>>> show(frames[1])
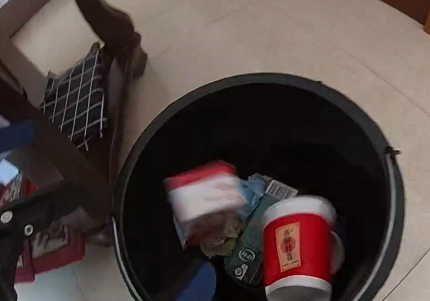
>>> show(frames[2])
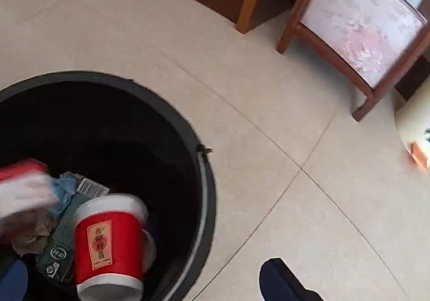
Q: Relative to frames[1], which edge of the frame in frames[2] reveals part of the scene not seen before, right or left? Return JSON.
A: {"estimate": "right"}
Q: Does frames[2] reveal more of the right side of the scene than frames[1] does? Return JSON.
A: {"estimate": "yes"}
